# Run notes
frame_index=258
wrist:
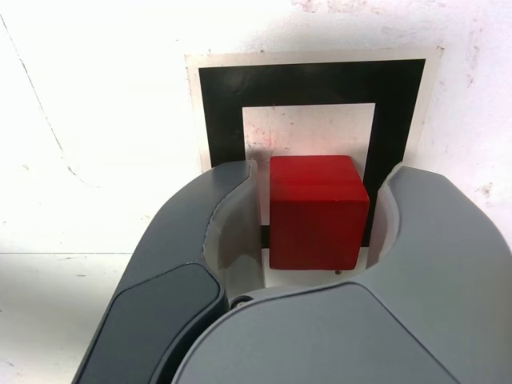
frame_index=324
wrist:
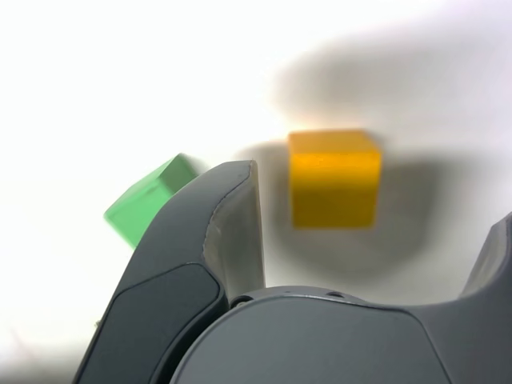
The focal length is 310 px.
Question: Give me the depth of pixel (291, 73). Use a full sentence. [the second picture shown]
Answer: The camera is separated from pixel (291, 73) by 16.3 centimetres.

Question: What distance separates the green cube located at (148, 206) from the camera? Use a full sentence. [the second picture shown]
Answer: Relative to the camera, the green cube located at (148, 206) sits at a depth of 15.6 centimetres.

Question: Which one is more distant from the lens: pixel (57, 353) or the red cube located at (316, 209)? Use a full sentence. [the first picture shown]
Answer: Of pixel (57, 353) and the red cube located at (316, 209), the more remote from the camera is pixel (57, 353).

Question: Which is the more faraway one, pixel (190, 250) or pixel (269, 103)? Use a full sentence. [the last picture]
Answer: Comparing pixel (190, 250) with pixel (269, 103), the object at greater depth is pixel (269, 103).

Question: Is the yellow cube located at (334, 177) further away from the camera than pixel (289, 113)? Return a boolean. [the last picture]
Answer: false

